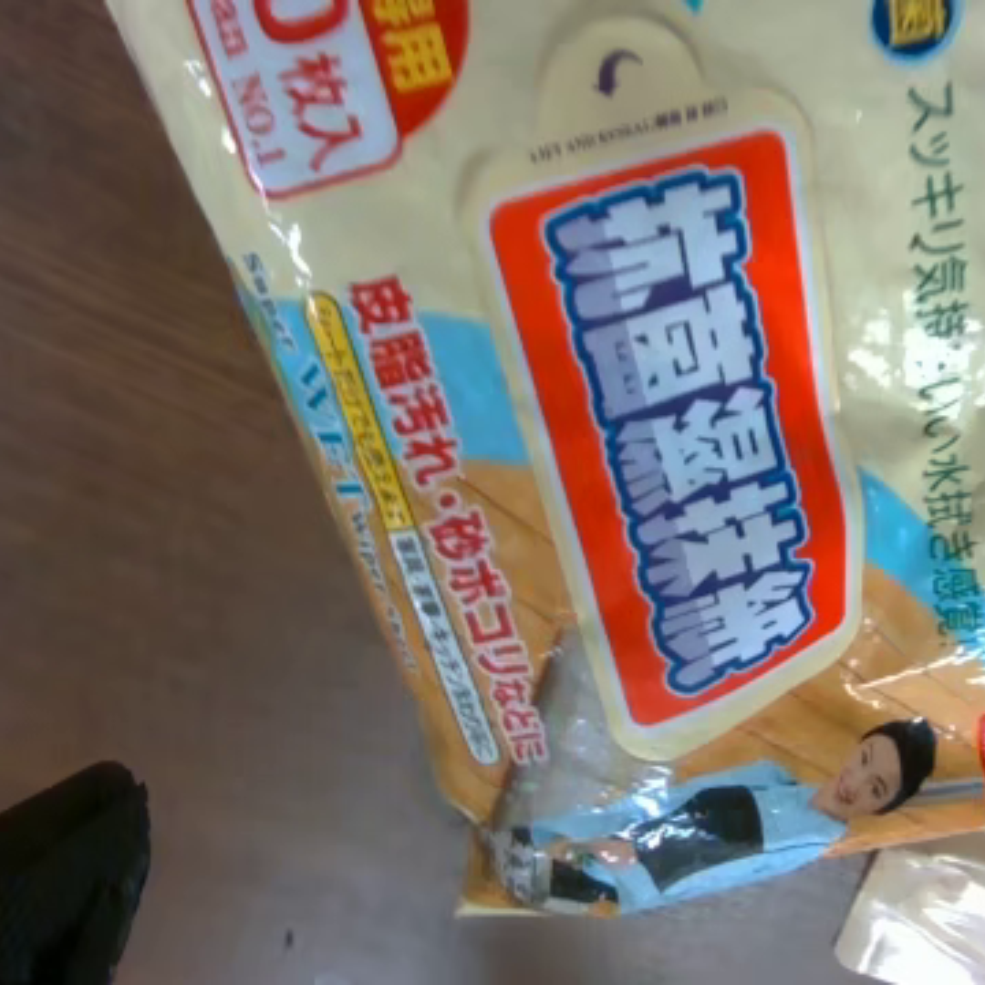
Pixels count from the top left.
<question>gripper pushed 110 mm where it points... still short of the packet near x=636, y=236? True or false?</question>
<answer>False</answer>
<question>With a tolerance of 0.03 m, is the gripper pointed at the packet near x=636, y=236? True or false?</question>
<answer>False</answer>
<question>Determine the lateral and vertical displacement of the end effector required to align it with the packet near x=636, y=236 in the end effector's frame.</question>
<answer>Right by 9 mm and up by 52 mm</answer>
